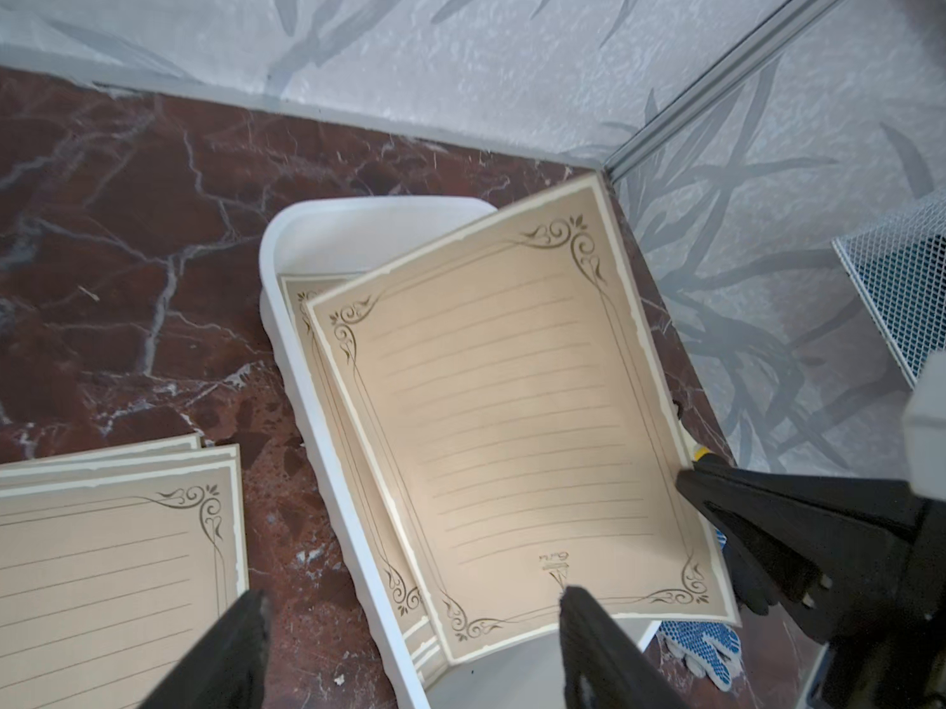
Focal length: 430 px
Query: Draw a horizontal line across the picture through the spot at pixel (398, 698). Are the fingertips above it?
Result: yes
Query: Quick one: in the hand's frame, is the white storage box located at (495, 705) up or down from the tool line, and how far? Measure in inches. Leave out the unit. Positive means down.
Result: 9.1
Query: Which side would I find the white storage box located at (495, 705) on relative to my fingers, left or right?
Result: right
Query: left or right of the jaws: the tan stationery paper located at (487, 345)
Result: right
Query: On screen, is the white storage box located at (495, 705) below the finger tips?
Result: yes
